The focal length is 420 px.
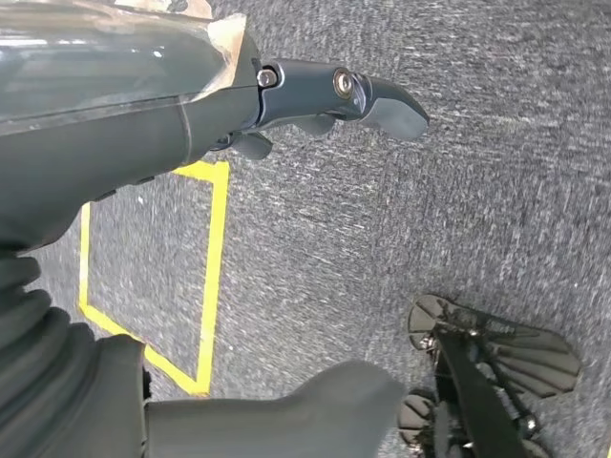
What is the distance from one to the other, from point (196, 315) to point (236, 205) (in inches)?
5.65

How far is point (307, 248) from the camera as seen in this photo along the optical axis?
0.368 metres

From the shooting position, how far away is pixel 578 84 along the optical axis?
0.788 feet

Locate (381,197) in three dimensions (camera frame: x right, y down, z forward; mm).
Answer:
(60, -25, 322)

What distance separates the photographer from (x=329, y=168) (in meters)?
0.342

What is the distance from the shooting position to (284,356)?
1.323 feet

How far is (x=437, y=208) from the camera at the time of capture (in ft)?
0.980

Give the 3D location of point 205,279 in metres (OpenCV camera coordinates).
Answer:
(-0.106, 0.054, 0.447)

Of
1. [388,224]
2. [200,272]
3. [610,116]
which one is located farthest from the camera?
[200,272]

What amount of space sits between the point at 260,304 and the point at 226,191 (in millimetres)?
116

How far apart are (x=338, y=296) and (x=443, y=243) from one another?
0.104m

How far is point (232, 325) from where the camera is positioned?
17.13 inches

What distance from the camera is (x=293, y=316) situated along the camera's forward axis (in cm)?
38.9

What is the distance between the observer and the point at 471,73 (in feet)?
0.891

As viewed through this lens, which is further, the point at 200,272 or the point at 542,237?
the point at 200,272

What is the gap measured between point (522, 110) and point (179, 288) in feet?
1.253

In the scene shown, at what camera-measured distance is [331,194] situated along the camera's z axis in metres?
0.345

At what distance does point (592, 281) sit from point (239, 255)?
0.971 feet

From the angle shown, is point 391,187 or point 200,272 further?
point 200,272

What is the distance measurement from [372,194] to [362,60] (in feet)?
0.333

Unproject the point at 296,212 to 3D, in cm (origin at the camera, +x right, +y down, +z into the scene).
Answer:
(-0.8, -1.5, 36.8)

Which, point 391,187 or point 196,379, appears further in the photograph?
point 196,379

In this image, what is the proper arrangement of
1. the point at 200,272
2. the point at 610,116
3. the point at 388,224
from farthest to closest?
the point at 200,272 → the point at 388,224 → the point at 610,116
